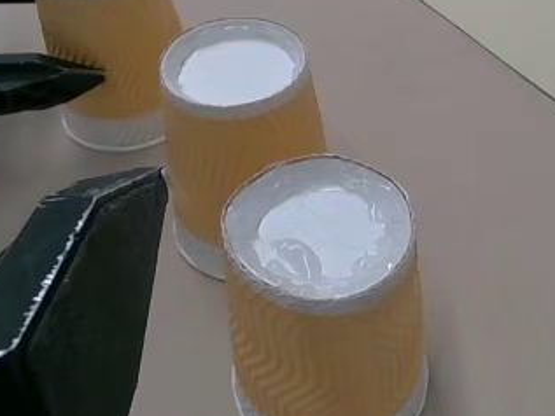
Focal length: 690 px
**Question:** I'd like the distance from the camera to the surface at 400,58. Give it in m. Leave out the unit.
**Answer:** 0.376

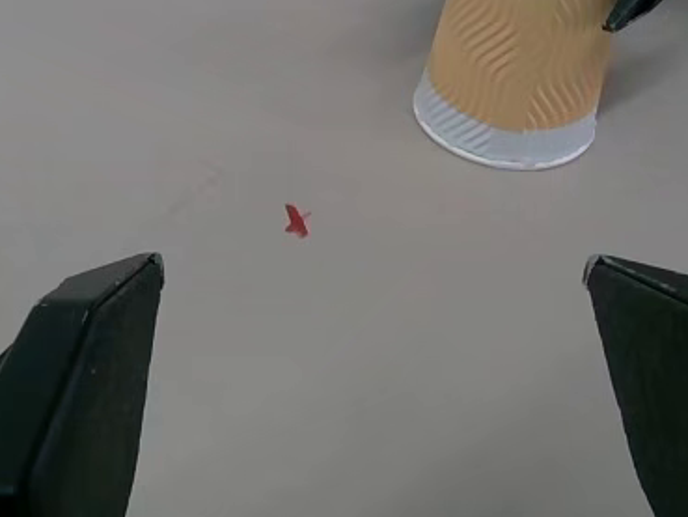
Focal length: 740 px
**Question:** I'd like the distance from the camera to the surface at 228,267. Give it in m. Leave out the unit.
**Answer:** 0.250

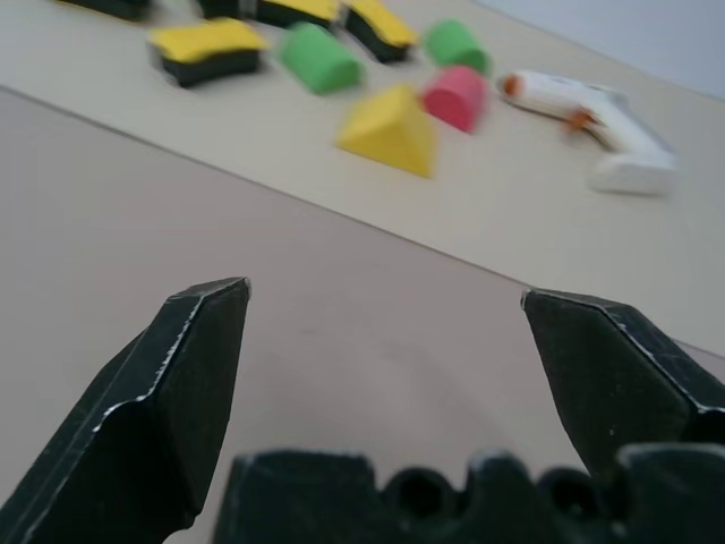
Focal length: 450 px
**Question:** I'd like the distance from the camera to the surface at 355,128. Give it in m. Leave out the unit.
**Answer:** 0.272

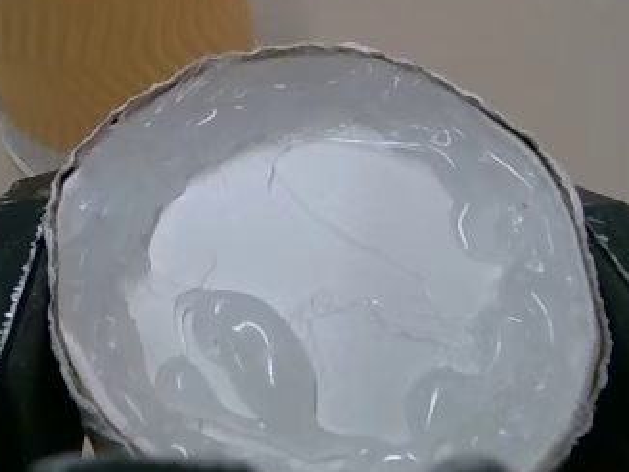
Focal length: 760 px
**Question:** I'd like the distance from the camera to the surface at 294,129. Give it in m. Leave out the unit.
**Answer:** 0.078

